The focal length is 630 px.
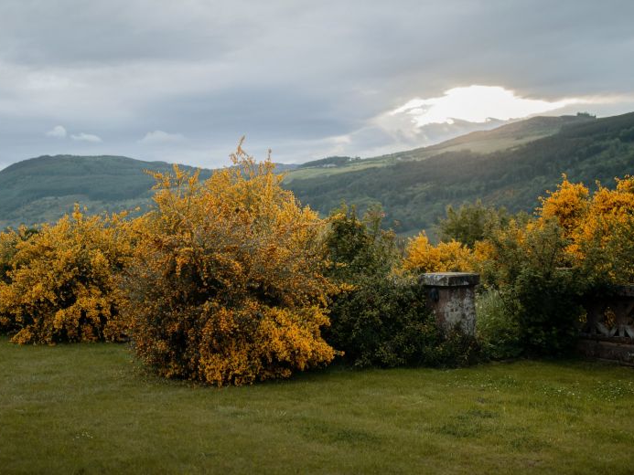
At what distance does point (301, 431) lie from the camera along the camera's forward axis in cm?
656

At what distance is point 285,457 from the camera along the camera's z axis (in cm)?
574

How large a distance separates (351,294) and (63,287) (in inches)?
257

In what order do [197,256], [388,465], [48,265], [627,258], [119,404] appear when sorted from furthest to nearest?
[48,265] → [627,258] → [197,256] → [119,404] → [388,465]

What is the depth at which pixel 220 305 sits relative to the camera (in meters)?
8.82

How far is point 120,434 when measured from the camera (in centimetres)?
626

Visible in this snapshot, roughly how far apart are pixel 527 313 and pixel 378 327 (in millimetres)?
2553

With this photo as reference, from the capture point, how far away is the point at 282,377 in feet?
30.1

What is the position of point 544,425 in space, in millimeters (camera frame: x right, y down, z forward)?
(2450, 2033, 6946)

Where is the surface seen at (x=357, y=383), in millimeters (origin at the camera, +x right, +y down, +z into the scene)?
(560, 2070, 8939)

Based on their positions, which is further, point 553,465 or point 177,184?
point 177,184

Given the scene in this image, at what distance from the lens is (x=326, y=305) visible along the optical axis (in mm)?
9913

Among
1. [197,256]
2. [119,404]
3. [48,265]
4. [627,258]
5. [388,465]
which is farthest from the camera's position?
[48,265]

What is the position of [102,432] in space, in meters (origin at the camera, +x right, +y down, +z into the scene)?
(-2.21, 2.01, 6.31)

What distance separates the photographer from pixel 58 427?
21.1 feet

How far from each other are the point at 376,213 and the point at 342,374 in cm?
475

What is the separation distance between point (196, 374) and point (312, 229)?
13.1 feet

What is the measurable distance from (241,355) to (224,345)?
31cm

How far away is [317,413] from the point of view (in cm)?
730

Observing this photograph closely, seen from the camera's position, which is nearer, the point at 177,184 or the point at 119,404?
the point at 119,404

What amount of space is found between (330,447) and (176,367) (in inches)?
149

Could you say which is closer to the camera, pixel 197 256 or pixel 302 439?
pixel 302 439

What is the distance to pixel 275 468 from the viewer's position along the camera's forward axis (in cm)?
546
